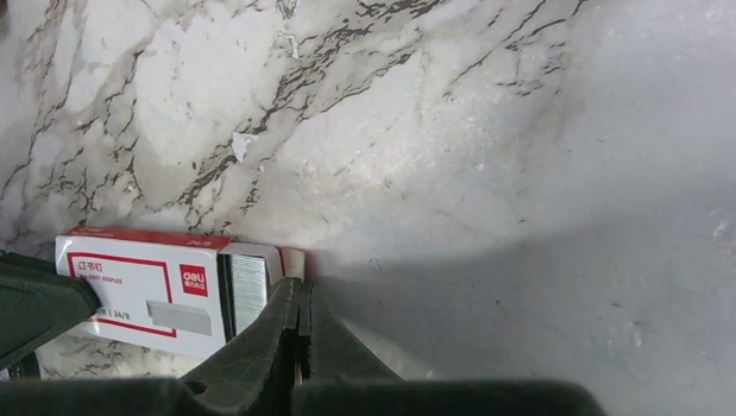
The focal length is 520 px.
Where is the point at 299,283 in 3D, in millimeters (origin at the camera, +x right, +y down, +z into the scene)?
(-19, 20, 138)

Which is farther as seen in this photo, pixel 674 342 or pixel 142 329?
pixel 142 329

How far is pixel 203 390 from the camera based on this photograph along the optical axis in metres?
0.070

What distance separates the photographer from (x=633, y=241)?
4.39 inches

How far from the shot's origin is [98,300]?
175 mm

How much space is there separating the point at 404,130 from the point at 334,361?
6.6 cm

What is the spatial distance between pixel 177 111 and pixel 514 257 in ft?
0.370

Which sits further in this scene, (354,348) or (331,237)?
(331,237)

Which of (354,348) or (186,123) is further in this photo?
(186,123)

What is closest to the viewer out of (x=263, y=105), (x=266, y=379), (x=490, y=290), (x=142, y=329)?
(x=266, y=379)

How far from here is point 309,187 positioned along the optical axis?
5.75 inches

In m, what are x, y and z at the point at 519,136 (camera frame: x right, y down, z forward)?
(0.033, -0.016, 0.118)

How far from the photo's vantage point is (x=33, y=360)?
23.8 cm

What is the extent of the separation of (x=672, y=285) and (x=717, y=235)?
1.3cm

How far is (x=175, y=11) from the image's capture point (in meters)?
0.157

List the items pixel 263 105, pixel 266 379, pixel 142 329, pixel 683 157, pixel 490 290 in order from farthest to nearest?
pixel 142 329 > pixel 263 105 > pixel 490 290 > pixel 683 157 > pixel 266 379

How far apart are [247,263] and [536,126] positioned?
8.7 cm

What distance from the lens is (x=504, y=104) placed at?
0.388 feet

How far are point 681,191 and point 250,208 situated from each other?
111 millimetres

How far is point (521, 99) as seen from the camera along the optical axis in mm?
117

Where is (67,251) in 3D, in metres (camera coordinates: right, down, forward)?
(-0.106, 0.015, 0.172)

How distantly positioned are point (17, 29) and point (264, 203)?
0.137 m

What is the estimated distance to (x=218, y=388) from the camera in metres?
0.071
